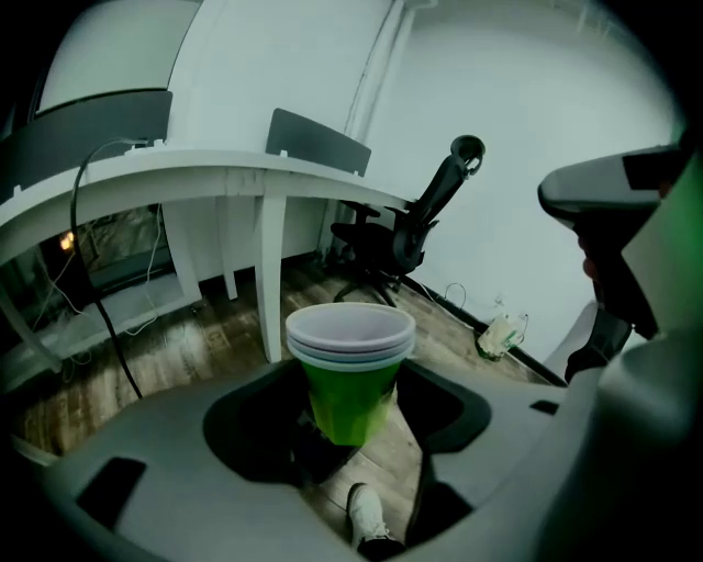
the spot at (403, 288) depth from viewpoint (millimeters) ... 1535
excess range of the spot at (442, 282) relative to the spot at (236, 334) (millimeters) ... 661
proximity winner the spot at (471, 304) vs the spot at (392, 194) ... spot at (392, 194)
measured depth of the spot at (361, 173) (millimeters) ... 1163
the spot at (419, 329) depth estimate (millimeters) ... 1110
Distance (the spot at (361, 173), the spot at (236, 334)) (millimeters) ... 1356
